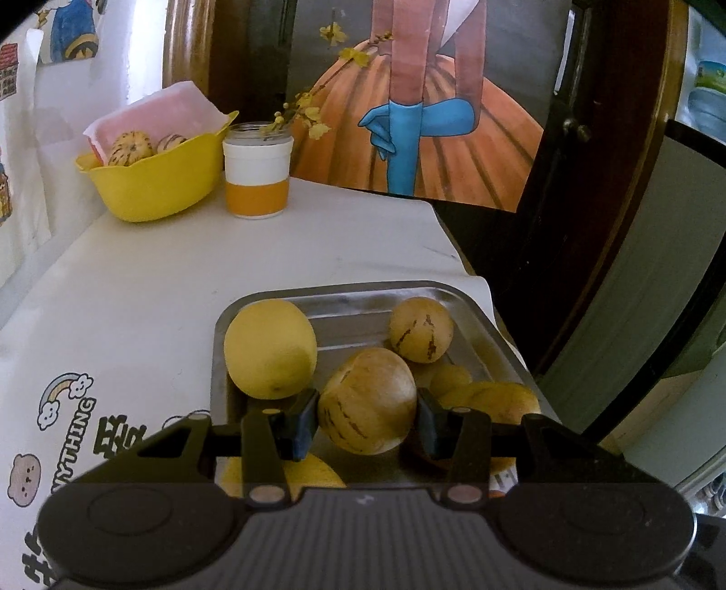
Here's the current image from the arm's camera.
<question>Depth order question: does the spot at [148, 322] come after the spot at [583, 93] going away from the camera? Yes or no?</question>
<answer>no</answer>
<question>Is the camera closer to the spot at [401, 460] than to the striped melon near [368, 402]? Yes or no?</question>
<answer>no</answer>
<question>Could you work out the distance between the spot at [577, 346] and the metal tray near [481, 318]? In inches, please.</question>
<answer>25.3</answer>
